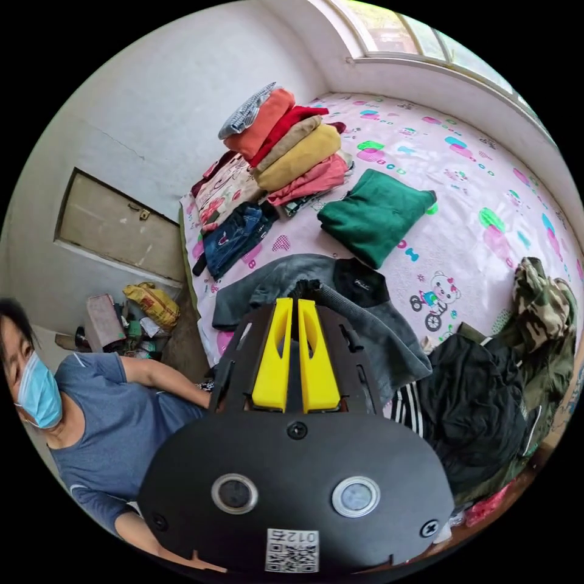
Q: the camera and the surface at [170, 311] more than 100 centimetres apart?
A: yes
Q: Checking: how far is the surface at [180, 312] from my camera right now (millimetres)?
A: 2356 millimetres
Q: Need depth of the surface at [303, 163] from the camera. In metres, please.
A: 0.584 metres
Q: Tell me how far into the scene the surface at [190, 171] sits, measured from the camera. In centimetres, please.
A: 136.1 centimetres
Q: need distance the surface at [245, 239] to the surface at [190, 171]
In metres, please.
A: 1.500 metres
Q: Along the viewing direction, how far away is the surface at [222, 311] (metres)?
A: 0.757 metres
